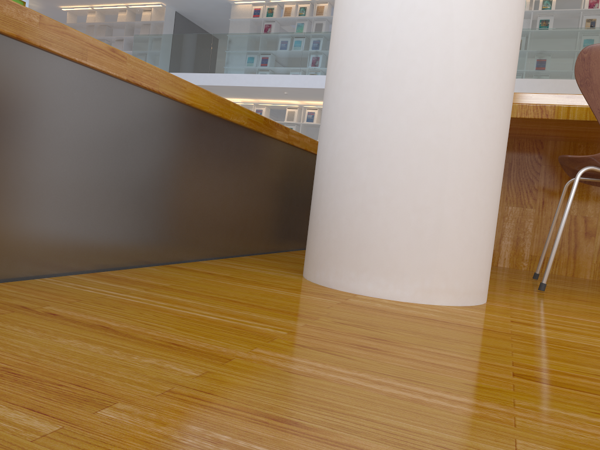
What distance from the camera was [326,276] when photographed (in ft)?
3.63

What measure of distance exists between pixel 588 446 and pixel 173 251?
940 millimetres

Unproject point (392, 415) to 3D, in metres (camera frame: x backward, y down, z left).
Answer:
(-0.44, 0.16, -0.08)

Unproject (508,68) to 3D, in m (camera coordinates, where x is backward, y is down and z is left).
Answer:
(-1.07, -0.32, -0.43)

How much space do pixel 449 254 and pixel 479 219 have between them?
0.33ft

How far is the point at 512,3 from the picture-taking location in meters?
1.06

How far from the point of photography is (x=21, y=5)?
2.48 ft

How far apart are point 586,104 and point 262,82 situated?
748cm

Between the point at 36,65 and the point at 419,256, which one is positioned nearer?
the point at 36,65

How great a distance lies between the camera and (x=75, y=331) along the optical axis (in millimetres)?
573

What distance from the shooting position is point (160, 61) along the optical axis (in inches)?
396

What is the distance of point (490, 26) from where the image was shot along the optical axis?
3.36 feet

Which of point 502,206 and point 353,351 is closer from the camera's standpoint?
point 353,351

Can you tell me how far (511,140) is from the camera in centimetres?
223

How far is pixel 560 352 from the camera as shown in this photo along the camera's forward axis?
746 mm

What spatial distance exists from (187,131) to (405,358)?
777mm

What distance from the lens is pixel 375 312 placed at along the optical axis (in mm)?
883

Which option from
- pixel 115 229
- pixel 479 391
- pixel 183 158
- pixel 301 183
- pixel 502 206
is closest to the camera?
pixel 479 391

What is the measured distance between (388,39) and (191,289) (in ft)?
2.02

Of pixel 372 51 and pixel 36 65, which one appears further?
pixel 372 51

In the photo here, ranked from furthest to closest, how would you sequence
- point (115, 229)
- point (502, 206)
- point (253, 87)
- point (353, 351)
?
point (253, 87) → point (502, 206) → point (115, 229) → point (353, 351)

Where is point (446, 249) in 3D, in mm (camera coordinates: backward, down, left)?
(-1031, 49, -291)

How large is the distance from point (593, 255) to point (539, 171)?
0.40 meters
